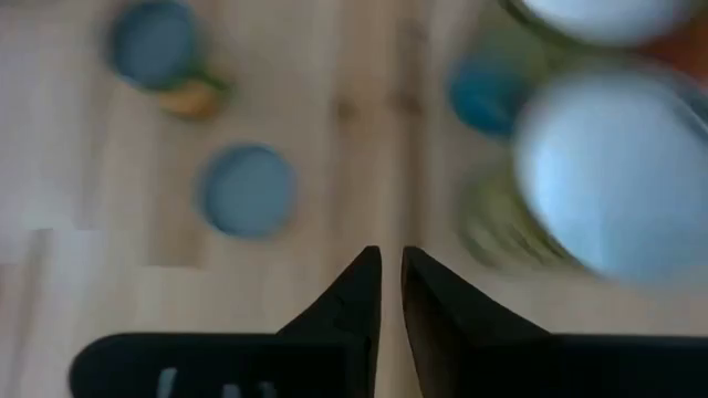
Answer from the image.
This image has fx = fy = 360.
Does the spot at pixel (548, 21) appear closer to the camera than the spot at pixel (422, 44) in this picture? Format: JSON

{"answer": true}

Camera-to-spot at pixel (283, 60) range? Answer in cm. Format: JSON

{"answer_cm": 27.9}

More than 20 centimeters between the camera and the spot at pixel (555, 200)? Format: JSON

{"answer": false}

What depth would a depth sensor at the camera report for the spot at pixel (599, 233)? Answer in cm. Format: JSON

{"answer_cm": 11.5}

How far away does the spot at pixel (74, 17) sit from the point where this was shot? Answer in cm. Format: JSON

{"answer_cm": 29.6}

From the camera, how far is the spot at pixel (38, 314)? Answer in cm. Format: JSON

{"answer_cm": 25.3}

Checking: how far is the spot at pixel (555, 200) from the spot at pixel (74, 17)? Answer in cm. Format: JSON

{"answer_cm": 38.3}

